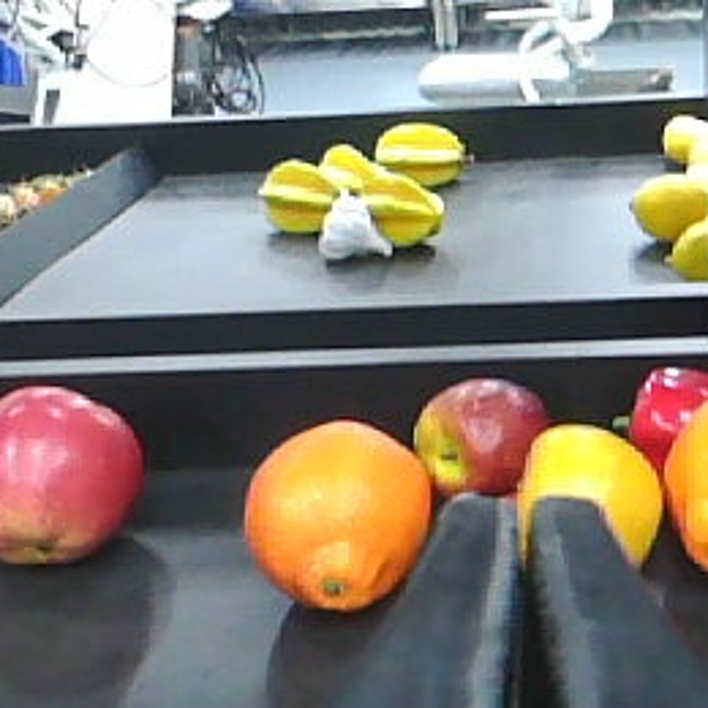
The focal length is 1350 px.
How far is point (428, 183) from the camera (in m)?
1.486
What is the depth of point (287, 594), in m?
0.701
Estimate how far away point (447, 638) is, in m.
0.091
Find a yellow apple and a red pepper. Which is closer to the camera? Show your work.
Yellow apple: pixel (592, 472), depth ~ 65.4 cm
Red pepper: pixel (671, 407), depth ~ 74.8 cm
Depths: 65.4 < 74.8
Closer: yellow apple
